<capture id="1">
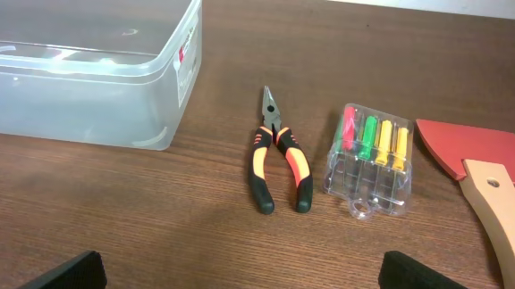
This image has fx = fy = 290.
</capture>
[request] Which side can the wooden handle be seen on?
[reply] Right
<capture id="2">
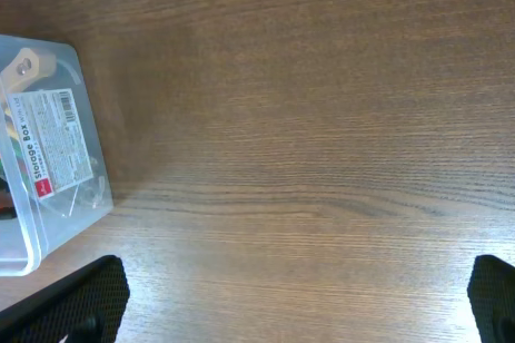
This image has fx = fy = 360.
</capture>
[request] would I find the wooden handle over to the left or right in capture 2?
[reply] Left
